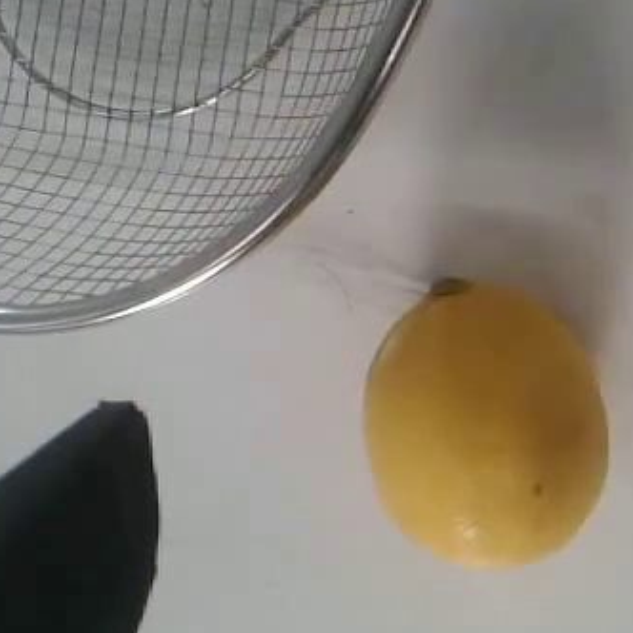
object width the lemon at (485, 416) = 6 cm.
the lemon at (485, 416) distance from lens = 21 cm.
